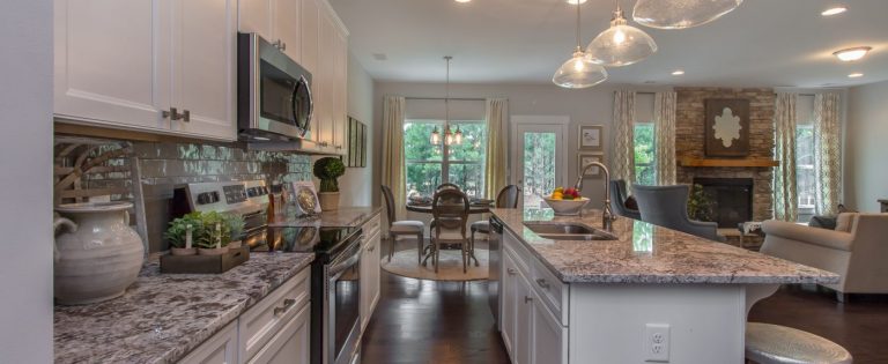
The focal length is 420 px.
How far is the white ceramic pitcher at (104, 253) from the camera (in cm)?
96.8
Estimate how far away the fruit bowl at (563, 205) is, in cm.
282.0
